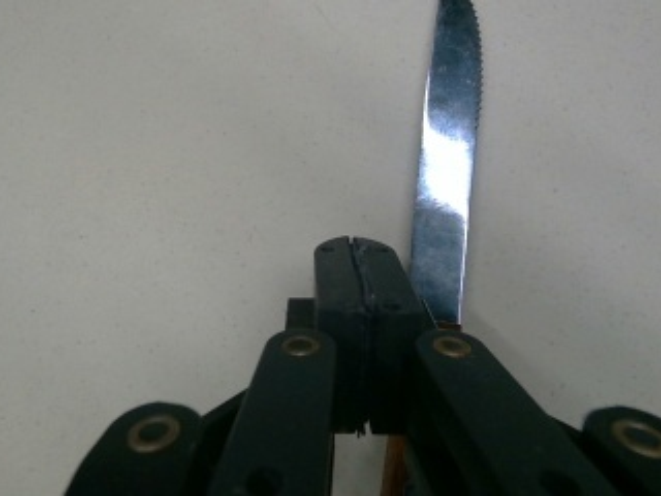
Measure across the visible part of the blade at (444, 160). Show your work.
Real span ≈ 1.4 cm
Edge pixels: (419, 158), (473, 163)
Apparent span = √((473 - 419)² + (163 - 158)²) = 54 px
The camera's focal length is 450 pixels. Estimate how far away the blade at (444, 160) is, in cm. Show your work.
Distance from the camera = focal length · real span / apparent span = 450 · 1.4 / 54 = 11.7 cm
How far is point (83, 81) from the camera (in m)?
0.146
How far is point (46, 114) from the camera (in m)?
0.144
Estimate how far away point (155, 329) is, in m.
0.123
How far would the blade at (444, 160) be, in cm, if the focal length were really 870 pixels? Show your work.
Distance from the camera = focal length · real span / apparent span = 870 · 1.4 / 54 = 22.6 cm
